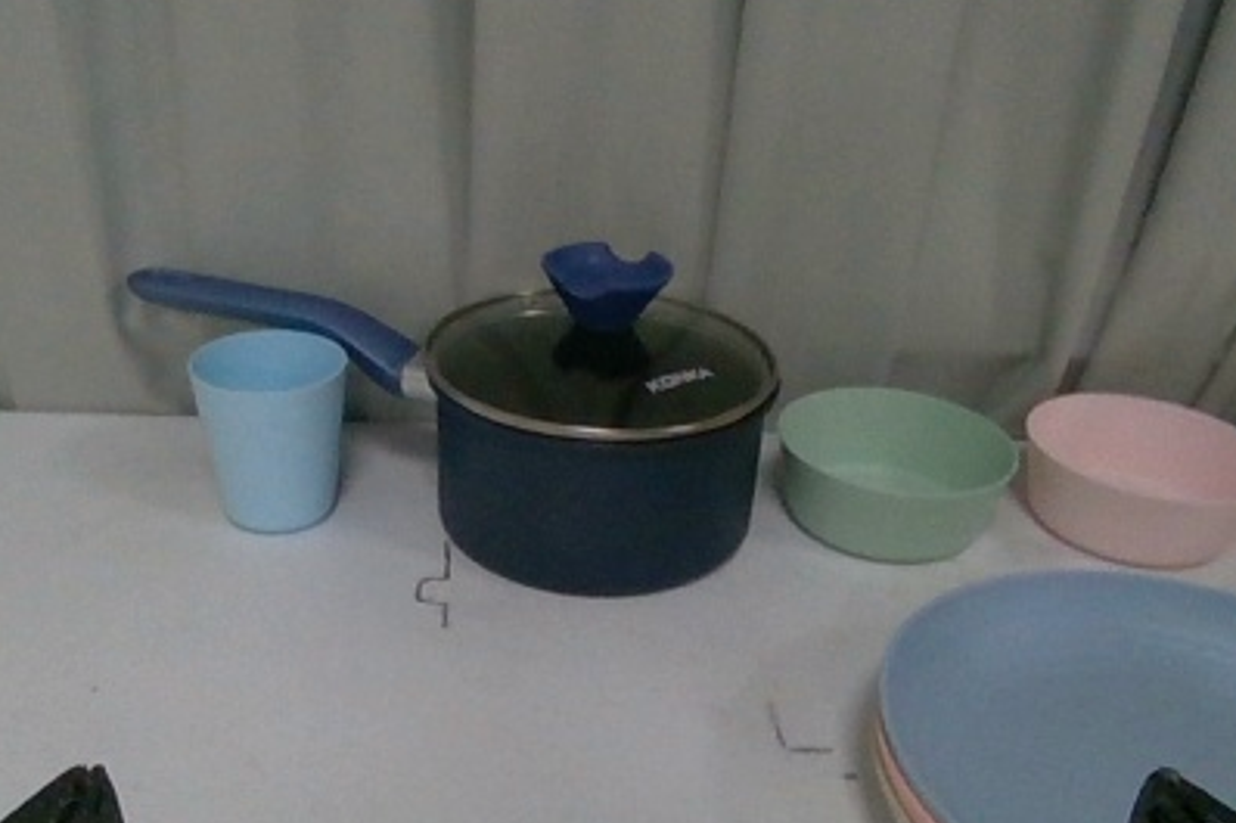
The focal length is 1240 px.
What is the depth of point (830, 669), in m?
0.537
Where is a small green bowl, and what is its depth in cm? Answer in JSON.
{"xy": [905, 501], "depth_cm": 58.3}
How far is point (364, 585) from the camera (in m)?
0.586
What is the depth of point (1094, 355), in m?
0.691
